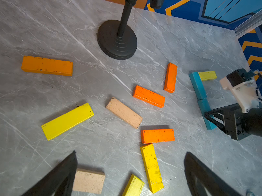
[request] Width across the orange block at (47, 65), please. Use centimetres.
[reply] Close to 3.0 cm.
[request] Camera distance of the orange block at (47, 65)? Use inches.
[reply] It's roughly 9.0 in from the lens.
